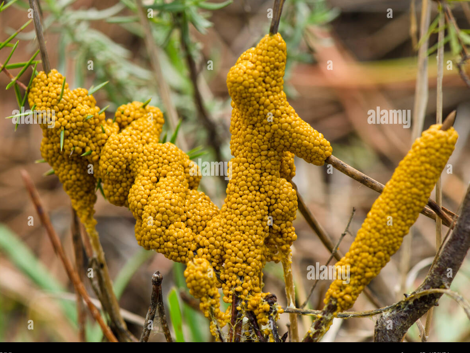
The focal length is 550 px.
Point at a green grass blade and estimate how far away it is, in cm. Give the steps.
Position in the image: (175, 314)
Endpoints: (172, 288), (180, 341)
Span in pixels = √((180 − 172)² + (341 − 288)²) = 54 px
Actual span ≈ 1.1 cm
Depth = focal length × actual span ÷ span in pixels = 550 × 1.1 ÷ 54 = 11.2 cm
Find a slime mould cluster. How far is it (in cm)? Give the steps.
Position in the image: (178, 183)
Endpoints: (28, 100), (292, 220)
Span in pixels = √((292 − 28)² + (220 − 100)²) = 290 px
Actual span ≈ 4.8 cm
Depth = focal length × actual span ÷ span in pixels = 550 × 4.8 ÷ 290 = 9.1 cm
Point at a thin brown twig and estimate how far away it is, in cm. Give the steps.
Position in the image: (63, 255)
Endpoints: (22, 169), (111, 341)
Span in pixels = √((111 − 22)² + (341 − 169)²) = 194 px
Actual span ≈ 3.8 cm
Depth = focal length × actual span ÷ span in pixels = 550 × 3.8 ÷ 194 = 10.8 cm
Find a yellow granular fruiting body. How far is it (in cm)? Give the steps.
Position in the image: (258, 173)
Endpoints: (241, 299), (277, 36)
Span in pixels = √((277 − 241)² + (299 − 36)²) = 265 px
Actual span ≈ 4.4 cm
Depth = focal length × actual span ÷ span in pixels = 550 × 4.4 ÷ 265 = 9.1 cm
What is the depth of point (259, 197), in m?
0.090
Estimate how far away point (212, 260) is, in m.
0.092
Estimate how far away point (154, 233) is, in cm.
9.0
